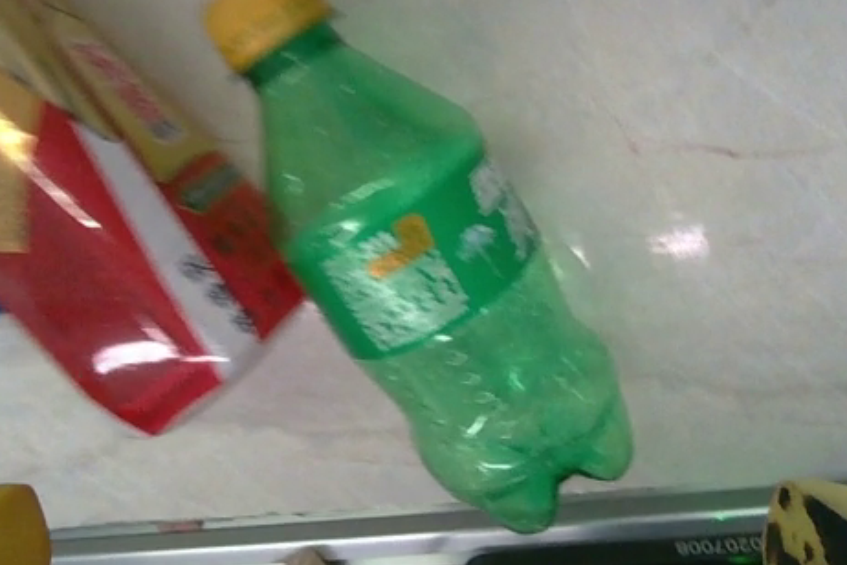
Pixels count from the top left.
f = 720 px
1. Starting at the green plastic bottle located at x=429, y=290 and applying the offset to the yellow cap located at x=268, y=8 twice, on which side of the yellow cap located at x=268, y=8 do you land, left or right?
left
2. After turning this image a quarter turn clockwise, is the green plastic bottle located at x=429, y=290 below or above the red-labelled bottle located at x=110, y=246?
below
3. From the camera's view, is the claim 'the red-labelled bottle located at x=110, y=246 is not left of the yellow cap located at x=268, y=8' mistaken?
yes
